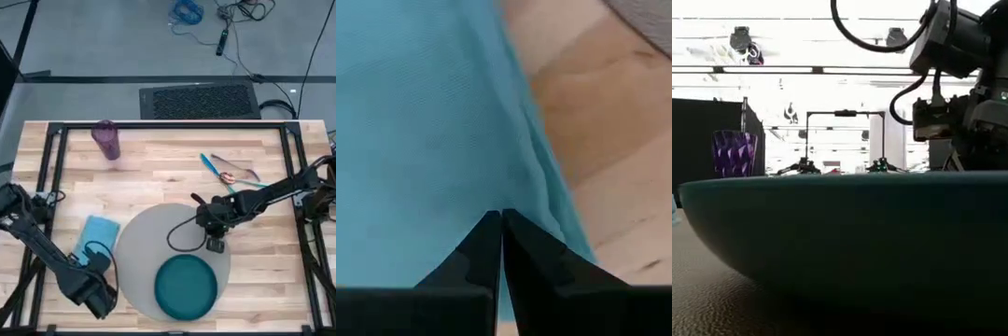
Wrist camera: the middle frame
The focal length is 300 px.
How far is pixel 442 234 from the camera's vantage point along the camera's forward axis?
12.3cm

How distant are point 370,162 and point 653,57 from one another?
10.6 cm

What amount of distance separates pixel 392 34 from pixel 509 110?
0.048 metres

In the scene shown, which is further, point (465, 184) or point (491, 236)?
point (465, 184)

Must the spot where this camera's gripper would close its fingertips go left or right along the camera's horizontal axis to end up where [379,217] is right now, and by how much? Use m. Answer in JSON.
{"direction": "left", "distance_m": 0.051}

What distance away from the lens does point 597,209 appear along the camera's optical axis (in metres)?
0.116

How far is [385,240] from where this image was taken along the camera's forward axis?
0.125m

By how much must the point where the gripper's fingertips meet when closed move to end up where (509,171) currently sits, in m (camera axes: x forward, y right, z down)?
(0.003, 0.003, -0.019)

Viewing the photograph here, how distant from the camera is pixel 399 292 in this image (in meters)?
0.033

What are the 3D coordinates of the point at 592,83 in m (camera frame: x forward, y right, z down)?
(0.103, 0.029, -0.028)

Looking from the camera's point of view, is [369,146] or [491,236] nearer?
[491,236]

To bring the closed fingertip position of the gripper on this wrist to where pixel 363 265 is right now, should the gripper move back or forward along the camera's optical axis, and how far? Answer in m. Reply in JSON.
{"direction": "forward", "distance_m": 0.020}

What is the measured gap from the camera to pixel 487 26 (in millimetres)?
97

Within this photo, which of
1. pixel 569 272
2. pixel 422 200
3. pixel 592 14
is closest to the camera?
pixel 569 272

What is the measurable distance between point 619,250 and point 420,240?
0.080 meters

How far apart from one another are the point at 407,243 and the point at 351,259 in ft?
0.097

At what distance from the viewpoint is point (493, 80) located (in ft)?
0.336

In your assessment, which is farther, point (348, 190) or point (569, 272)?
point (348, 190)

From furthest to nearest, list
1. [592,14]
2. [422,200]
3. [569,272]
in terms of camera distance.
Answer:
[422,200] > [592,14] > [569,272]

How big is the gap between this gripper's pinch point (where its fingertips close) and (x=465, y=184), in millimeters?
20

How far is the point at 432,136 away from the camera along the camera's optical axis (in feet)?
0.362

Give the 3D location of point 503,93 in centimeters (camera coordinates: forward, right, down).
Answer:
(10.3, 0.0, -2.6)

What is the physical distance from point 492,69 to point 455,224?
0.201ft

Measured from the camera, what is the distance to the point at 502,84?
0.103m

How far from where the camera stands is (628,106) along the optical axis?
0.104m

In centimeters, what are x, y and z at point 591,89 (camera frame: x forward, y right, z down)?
(10.3, 2.8, -2.6)
